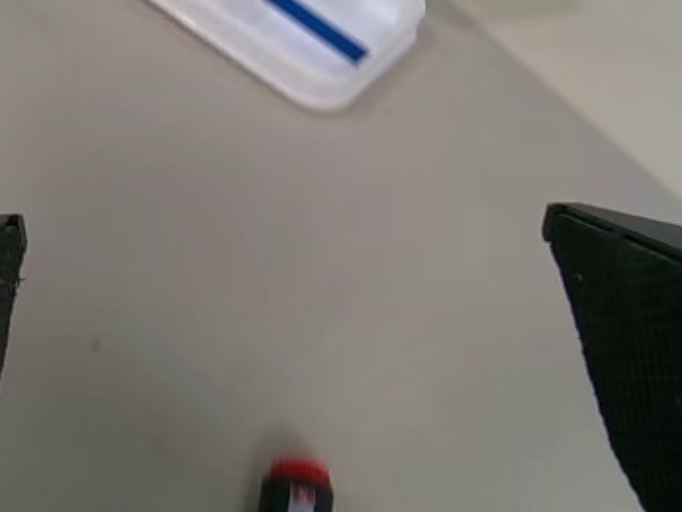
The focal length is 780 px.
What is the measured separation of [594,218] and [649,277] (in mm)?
15

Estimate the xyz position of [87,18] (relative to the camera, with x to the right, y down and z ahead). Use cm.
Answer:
(-9.6, -9.0, 27.8)

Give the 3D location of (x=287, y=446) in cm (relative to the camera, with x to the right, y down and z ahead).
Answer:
(-1.4, 4.9, 20.6)

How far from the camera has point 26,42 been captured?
262 mm

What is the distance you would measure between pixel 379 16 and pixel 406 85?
0.123 ft

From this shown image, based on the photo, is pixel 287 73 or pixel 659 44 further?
pixel 659 44

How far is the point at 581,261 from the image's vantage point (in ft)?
0.328

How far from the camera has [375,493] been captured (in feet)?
0.673

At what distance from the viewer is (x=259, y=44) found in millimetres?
282

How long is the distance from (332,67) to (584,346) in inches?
8.13

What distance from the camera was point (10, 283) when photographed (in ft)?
0.308

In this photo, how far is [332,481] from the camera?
205mm

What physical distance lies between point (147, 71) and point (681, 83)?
233 mm

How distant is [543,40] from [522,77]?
0.107 feet

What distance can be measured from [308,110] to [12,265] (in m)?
0.201

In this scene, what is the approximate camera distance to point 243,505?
195 millimetres

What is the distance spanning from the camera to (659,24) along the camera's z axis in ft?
1.255

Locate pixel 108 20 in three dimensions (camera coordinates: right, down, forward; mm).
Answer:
(-88, -90, 281)

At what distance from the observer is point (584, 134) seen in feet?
1.042

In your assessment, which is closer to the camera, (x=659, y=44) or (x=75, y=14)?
(x=75, y=14)
